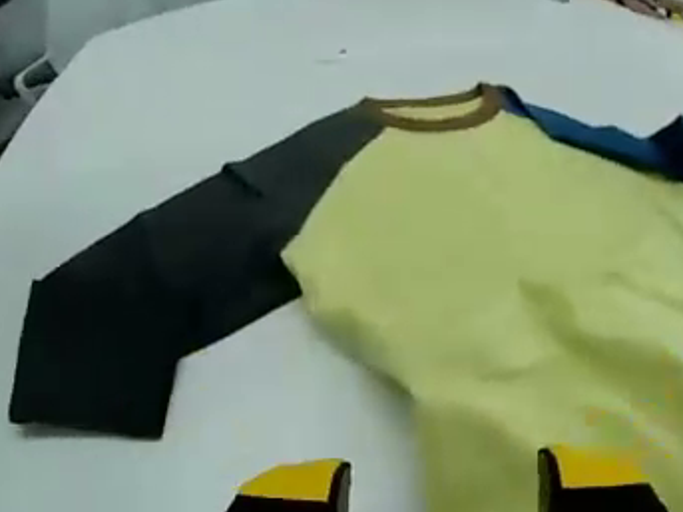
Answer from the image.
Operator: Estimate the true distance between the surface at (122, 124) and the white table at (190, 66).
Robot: Roughly 0.152m.
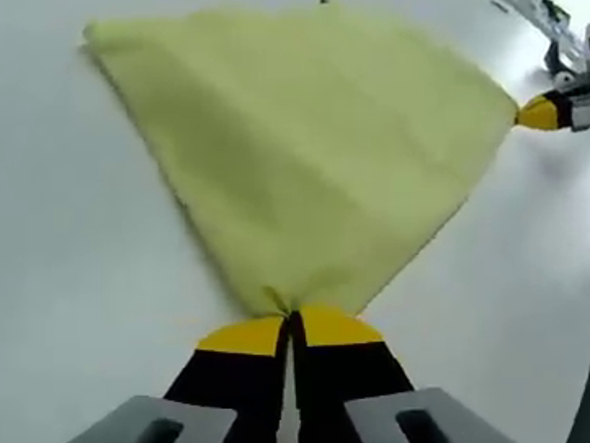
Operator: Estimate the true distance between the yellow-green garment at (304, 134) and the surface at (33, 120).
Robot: Roughly 0.146m.
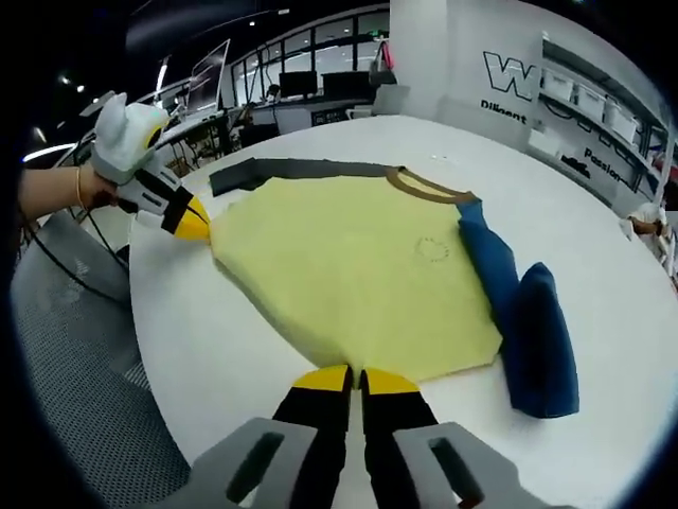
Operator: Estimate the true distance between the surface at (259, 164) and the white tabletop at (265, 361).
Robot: Roughly 0.394m.
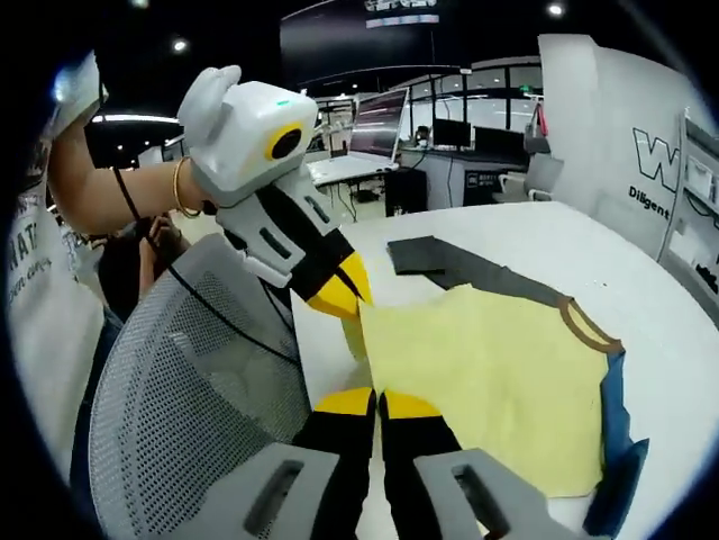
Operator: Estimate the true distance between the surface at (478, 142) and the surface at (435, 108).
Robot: Roughly 1.703m.
